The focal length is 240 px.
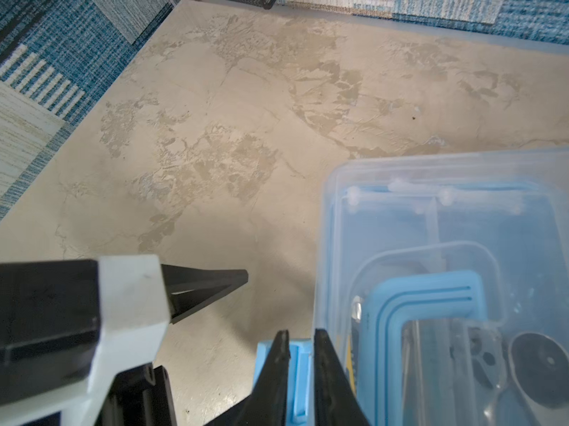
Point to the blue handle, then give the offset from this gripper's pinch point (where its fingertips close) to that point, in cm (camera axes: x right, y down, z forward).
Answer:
(425,291), offset (6.1, -1.5, 1.4)

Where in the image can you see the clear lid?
(481, 206)

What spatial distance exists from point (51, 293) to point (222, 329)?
8.09 inches

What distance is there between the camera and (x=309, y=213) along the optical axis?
10.84 inches

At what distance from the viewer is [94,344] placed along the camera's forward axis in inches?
3.12

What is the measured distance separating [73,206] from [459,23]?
0.634m

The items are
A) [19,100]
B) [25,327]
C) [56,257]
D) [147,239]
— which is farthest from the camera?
[19,100]

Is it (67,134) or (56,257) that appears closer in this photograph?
(56,257)

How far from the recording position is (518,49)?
0.258 meters

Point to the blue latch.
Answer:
[300, 361]

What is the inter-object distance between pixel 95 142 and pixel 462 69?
58.2 centimetres

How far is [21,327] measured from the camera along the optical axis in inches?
2.79

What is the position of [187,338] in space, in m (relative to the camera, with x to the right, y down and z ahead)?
(-0.105, 0.129, 0.273)

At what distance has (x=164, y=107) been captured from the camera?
16.88 inches

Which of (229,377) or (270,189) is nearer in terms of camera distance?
(229,377)

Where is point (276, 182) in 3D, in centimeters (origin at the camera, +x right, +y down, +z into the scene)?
(-0.9, -3.6, 30.3)

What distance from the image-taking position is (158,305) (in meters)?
0.091

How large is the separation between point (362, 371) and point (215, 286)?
12.7cm

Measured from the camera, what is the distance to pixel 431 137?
0.257 m

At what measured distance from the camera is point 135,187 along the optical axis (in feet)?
1.258
